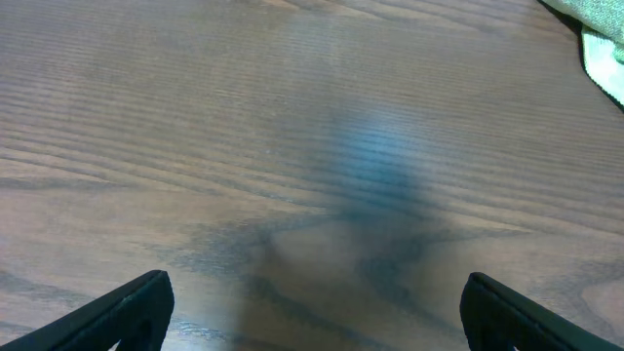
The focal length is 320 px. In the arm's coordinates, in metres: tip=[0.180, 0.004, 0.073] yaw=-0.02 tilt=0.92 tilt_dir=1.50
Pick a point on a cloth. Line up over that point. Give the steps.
Cloth: pixel (605, 54)
Going straight down, the gripper lands at: (302, 308)
Gap right in the picture ≈ 0.251 m
Gap up in the picture ≈ 0.202 m
Picture right, in the arm's axes = (cos(yaw), sin(yaw)) = (cos(-0.02), sin(-0.02)) = (1.000, -0.020)
Picture up, in the arm's axes = (-sin(yaw), cos(yaw)) = (0.020, 1.000)
Move = gap right · picture right + gap up · picture up = 0.251 · (1.000, -0.020) + 0.202 · (0.020, 1.000) = (0.255, 0.197) m
Goal = tip + move = (0.180, 0.004) + (0.255, 0.197) = (0.435, 0.201) m
Distance to move = √(0.255² + 0.197²) = 0.322 m
Lined up before moving (within 0.02 m)? 0.322 ≥ 0.02, so no
